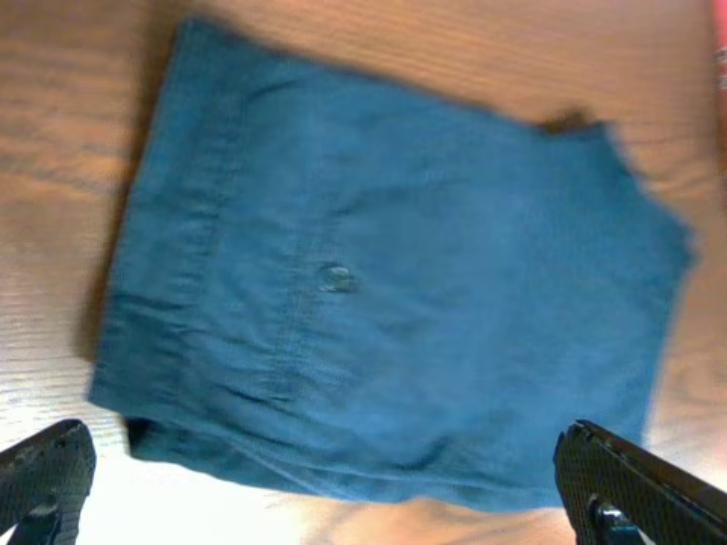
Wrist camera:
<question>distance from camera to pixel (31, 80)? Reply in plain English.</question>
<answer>The z-distance from the camera to pixel (31, 80) is 21 cm.</answer>
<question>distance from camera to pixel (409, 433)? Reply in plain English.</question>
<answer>The z-distance from the camera to pixel (409, 433) is 32 cm.</answer>
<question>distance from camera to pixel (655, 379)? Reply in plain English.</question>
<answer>The z-distance from the camera to pixel (655, 379) is 50 cm.</answer>
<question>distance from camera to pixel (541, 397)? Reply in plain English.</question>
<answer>The z-distance from the camera to pixel (541, 397) is 41 cm.</answer>
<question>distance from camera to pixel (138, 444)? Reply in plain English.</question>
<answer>The z-distance from the camera to pixel (138, 444) is 23 cm.</answer>
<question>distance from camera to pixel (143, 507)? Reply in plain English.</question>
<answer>The z-distance from the camera to pixel (143, 507) is 25 cm.</answer>
